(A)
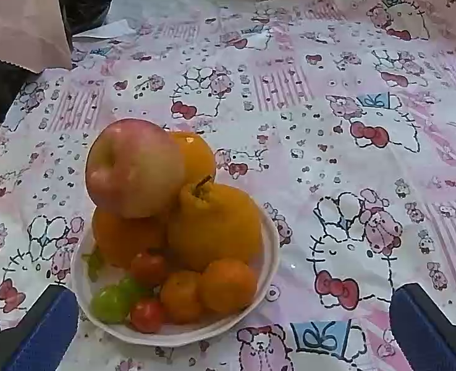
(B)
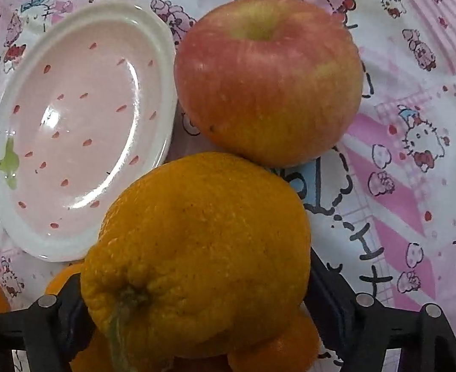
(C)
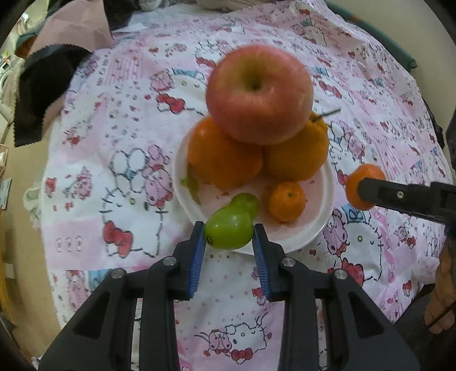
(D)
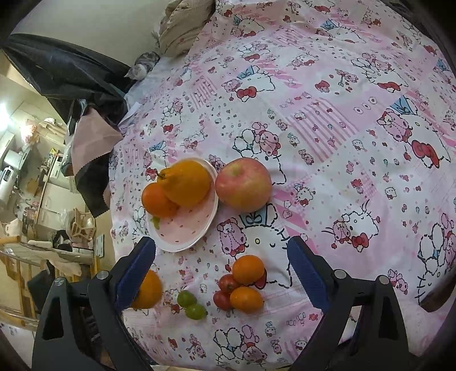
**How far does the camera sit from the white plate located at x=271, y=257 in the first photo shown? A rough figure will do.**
Roughly 34cm.

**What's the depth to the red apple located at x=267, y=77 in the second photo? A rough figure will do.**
Around 8cm.

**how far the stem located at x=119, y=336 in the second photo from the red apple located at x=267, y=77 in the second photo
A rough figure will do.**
Close to 9cm.

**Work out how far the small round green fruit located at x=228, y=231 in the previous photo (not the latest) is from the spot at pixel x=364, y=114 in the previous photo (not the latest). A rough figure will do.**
Roughly 40cm in a straight line.

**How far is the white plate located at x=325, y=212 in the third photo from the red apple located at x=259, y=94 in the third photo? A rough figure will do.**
Roughly 15cm in a straight line.

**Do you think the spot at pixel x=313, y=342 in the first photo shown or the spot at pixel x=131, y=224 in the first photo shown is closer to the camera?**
The spot at pixel x=313, y=342 in the first photo shown is closer to the camera.

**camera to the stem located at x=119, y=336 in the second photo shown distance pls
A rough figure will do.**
It's roughly 6cm from the lens.

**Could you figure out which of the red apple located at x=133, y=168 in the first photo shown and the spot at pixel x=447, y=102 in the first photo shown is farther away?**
The spot at pixel x=447, y=102 in the first photo shown is the farther one.

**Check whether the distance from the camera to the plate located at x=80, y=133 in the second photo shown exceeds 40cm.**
No

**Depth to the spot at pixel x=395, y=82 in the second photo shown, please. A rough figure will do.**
Looks like 12cm.

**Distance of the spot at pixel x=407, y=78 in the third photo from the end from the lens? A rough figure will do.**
I'd estimate 12cm.

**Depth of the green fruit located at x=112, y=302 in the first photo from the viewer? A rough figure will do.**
Roughly 29cm from the viewpoint.

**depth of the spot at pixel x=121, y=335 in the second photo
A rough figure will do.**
I'd estimate 6cm.

